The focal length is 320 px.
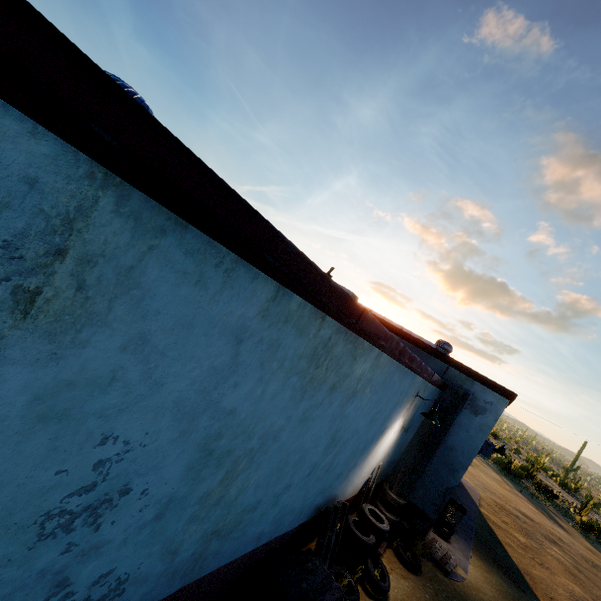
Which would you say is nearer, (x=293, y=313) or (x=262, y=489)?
(x=293, y=313)

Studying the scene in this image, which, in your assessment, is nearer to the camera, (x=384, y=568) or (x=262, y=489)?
(x=262, y=489)

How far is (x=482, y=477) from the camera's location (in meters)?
24.6

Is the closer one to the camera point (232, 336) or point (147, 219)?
point (147, 219)

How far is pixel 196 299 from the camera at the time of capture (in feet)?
5.94

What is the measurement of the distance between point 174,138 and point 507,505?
2781cm

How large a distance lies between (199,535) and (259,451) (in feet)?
3.10

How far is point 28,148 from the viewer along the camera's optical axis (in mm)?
1069

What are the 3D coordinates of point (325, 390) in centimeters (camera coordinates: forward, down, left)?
(363, 104, -29)

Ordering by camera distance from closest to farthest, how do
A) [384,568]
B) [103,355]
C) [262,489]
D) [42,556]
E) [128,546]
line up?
[103,355] → [42,556] → [128,546] → [262,489] → [384,568]

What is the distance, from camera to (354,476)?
656 cm

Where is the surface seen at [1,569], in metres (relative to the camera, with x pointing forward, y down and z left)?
(1.70, 1.44, 1.59)

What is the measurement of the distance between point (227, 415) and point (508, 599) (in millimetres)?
12060

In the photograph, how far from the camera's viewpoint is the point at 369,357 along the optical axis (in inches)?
163

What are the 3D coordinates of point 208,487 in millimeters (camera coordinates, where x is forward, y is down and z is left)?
(2780, 1645, 808)

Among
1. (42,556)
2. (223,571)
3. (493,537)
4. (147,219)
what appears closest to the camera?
(147,219)

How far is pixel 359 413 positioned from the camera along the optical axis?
4900mm

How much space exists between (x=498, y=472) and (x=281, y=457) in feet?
133

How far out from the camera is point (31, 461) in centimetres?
155

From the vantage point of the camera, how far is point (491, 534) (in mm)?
13528

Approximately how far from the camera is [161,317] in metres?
1.71

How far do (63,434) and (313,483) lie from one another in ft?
13.5

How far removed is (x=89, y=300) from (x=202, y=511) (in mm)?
2418
